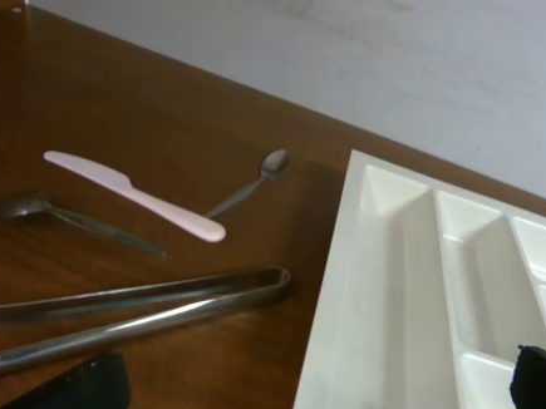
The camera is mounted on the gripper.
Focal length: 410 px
**Is the spoon seen at (276, 162) less than 20 cm from where the fingers end?**
No

